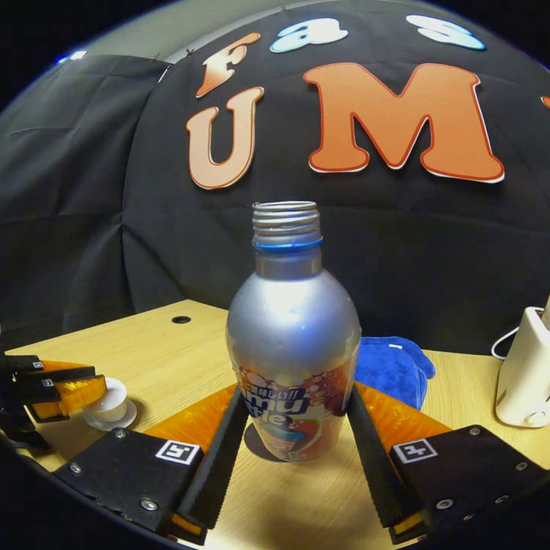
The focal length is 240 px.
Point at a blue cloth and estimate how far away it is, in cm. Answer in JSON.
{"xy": [396, 369], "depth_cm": 32.5}
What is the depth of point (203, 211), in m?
0.547
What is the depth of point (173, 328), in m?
0.485
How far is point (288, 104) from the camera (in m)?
0.360
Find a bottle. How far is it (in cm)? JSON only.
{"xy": [294, 325], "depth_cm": 8.0}
